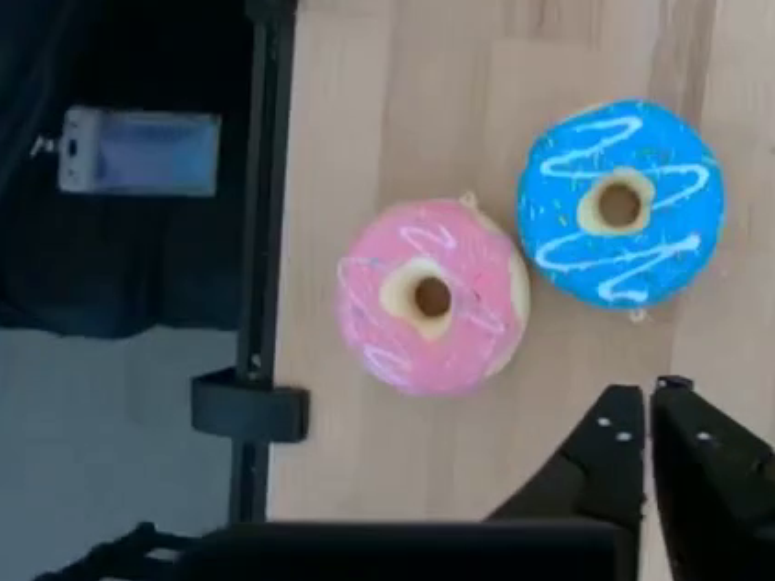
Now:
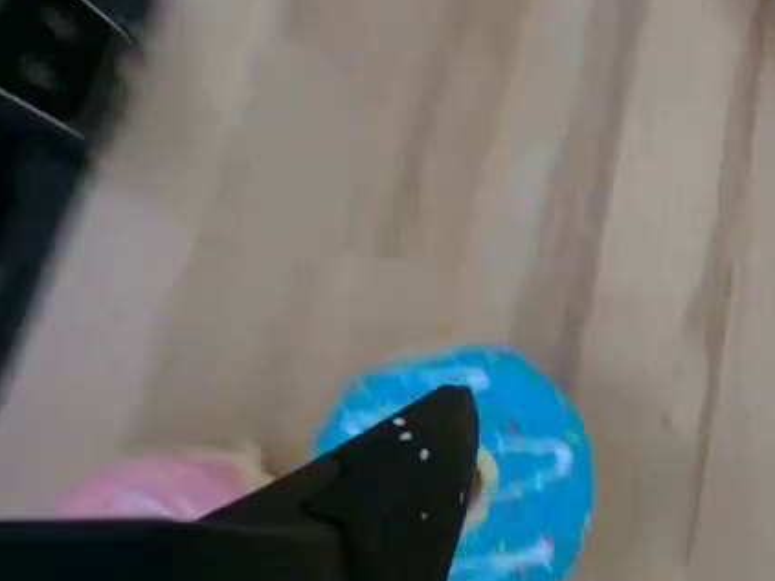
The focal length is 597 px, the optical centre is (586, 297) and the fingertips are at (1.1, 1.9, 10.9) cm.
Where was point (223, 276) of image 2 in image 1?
[416, 67]
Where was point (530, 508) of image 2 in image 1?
[681, 212]
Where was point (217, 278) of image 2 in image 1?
[412, 69]
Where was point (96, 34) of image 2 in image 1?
out of view
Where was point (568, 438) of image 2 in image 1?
[704, 162]
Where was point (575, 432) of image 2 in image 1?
[709, 157]
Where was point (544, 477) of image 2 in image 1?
[689, 189]
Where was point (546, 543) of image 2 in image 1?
[694, 236]
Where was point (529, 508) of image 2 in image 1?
[680, 212]
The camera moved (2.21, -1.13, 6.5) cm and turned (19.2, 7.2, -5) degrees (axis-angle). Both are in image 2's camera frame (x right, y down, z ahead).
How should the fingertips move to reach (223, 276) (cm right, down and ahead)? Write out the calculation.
In image 1: (416, 67)
Lens distortion: small
With the camera's turn undone = (416, 67) rotated by (-19.2, -7.2, 5) degrees = (359, 256)
Shift in x = 359 − 223 = 136 px
Pixels from centre = 359 − 586 = -227 px
Depth = (focal length × move right − pixels from centre × move ahead) / shift = (597 × 2.21 − (-227) × 6.5) / 136 = (1319.37 − (-1475.5)) / 136 = 2794.87 / 136 = 20.6 cm
Right of the camera ≈ -12.7 cm
Down from the camera ≈ -0.7 cm
From the fingertips = (right, down, depth) − fingertips = (-12.7, -0.7, 20.6) − (1.1, 1.9, 10.9) = (-13.8, -2.6, 9.7) cm
Is that point where the fingertips would close? no
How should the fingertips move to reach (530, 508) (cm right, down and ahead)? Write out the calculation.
In image 1: (681, 212)
Lens distortion: small
With the camera's turn undone = (681, 212) rotated by (-19.2, -7.2, 5) degrees = (603, 419)
Shift in y = 419 − 508 = -89 px
Pixels from centre = 419 − 297 = 122 px
Depth = (focal length × move down − pixels from centre × move ahead) / shift = (597 × (-1.13) − 122 × 6.5) / (-89) = (-674.61 − 793) / (-89) = -1467.61 / (-89) = 16.5 cm
Right of the camera = (x − centre x) × depth / focal length = (530 − 586) × 16.5 / 597 = -1.5 cm
Down from the camera = (y − centre y) × depth / focal length = (508 − 297) × 16.5 / 597 = 5.8 cm
From the fingertips = (right, down, depth) − fingertips = (-1.5, 5.8, 16.5) − (1.1, 1.9, 10.9) = (-2.6, 3.9, 5.6) cm
Is that point where the fingertips would close? no
